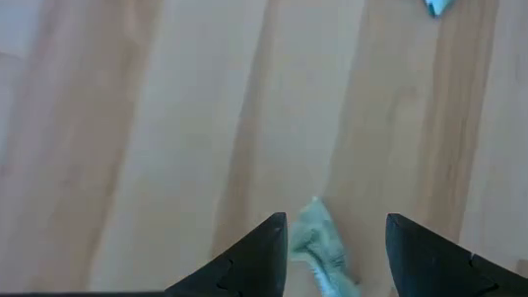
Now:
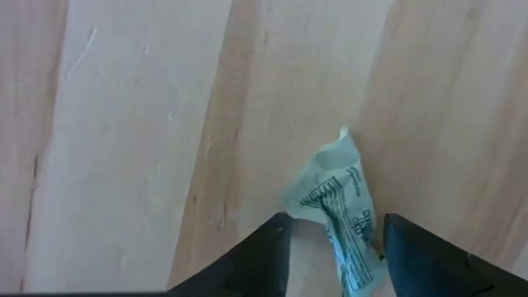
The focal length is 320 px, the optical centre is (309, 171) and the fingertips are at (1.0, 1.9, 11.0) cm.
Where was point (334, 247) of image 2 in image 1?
[319, 280]
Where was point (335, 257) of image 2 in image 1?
[320, 289]
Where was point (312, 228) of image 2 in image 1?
[302, 269]
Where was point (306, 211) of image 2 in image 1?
[297, 255]
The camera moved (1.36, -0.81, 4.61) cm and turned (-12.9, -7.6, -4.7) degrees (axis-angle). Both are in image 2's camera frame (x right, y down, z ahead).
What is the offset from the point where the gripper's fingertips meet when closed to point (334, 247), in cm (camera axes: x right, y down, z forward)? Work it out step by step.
Same point in image 1: (319, 280)
Lens distortion: small
With the camera's turn undone = (319, 280) rotated by (12.9, 7.6, 4.7) degrees = (355, 207)
Shift in y = 207 - 247 = -40 px
Pixels from centre = 207 - 171 = 36 px
Depth = (focal length * move down - pixels from centre * move ahead) / shift = (320 * (-0.81) - 36 * 4.61) / (-40) = (-259.2 - 165.96) / (-40) = -425.16 / (-40) = 10.6 cm
Right of the camera = (x - centre x) * depth / focal length = (334 - 309) * 10.6 / 320 = 0.8 cm
Down from the camera = (y - centre y) * depth / focal length = (247 - 171) * 10.6 / 320 = 2.5 cm
Offset = (right, down, depth) - fingertips = (0.8, 2.5, 10.6) - (1.0, 1.9, 11.0) = (-0.2, 0.6, -0.4) cm
Would the fingertips close on that exact spot? yes
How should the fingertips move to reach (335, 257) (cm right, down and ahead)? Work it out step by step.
Same point in image 1: (320, 289)
Lens distortion: small
With the camera's turn undone = (320, 289) rotated by (12.9, 7.6, 4.7) degrees = (355, 215)
Shift in y = 215 - 257 = -42 px
Pixels from centre = 215 - 171 = 44 px
Depth = (focal length * move down - pixels from centre * move ahead) / shift = (320 * (-0.81) - 44 * 4.61) / (-42) = (-259.2 - 202.84) / (-42) = -462.04 / (-42) = 11.0 cm
Right of the camera = (x - centre x) * depth / focal length = (335 - 309) * 11.0 / 320 = 0.9 cm
Down from the camera = (y - centre y) * depth / focal length = (257 - 171) * 11.0 / 320 = 3.0 cm
Offset = (right, down, depth) - fingertips = (0.9, 3.0, 11.0) - (1.0, 1.9, 11.0) = (-0.1, 1.1, 0.0) cm
Would the fingertips close on that exact spot? yes
